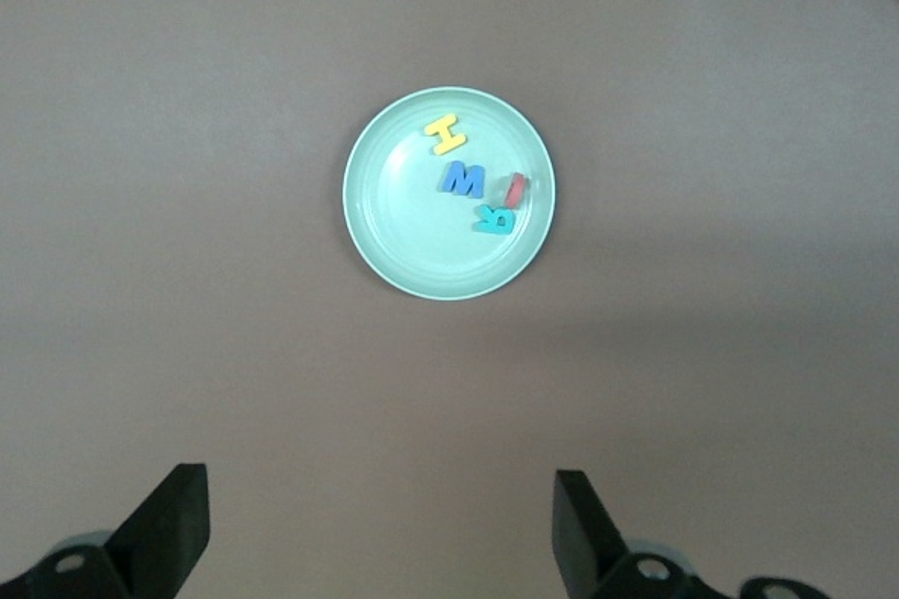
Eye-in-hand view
<question>What's the forward offset of the mint green plate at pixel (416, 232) from the fingertips along the tool axis in inches? Just the number.</question>
<answer>16.8</answer>
<question>Compute the distance from the fingertips to the yellow H-shaped letter. I need it in inches. Just the number.</question>
<answer>17.6</answer>
<question>Please report the left/right offset of the mint green plate from the gripper. I need it in inches.</question>
<answer>right: 0.3</answer>
